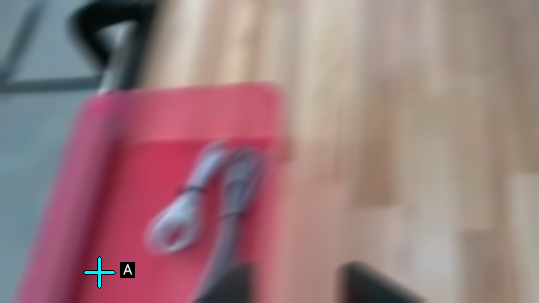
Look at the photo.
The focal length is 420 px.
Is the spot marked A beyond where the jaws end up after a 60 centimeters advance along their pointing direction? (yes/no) no
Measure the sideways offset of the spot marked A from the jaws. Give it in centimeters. From here, 16.5 centimeters to the left.
